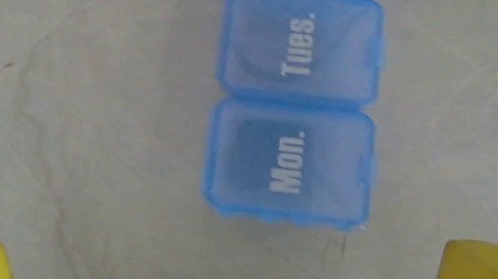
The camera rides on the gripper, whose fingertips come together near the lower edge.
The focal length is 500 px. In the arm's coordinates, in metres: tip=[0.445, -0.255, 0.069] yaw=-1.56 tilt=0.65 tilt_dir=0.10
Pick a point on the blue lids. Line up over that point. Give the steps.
Blue lids: at (298, 47)
Going straight down, the gripper lands at: (235, 239)
Gap right in the image ≈ 0.018 m
Gap up in the image ≈ 0.049 m
Image right, in the arm's axes = (cos(yaw), sin(yaw)) = (cos(-1.56), sin(-1.56)) = (0.011, -1.000)
Image up, in the arm's axes = (-sin(yaw), cos(yaw)) = (1.000, 0.011)
Move = gap right * image right + gap up * image up = 0.018 * (0.011, -1.000) + 0.049 * (1.000, 0.011) = (0.049, -0.017) m
New position = tip + move = (0.445, -0.255) + (0.049, -0.017) = (0.494, -0.272) m
Length of the move = sqrt(0.049^2 + (-0.017)^2) = 0.052 m
Lined up to begin with (within 0.02 m)? 0.052 >= 0.02, so no
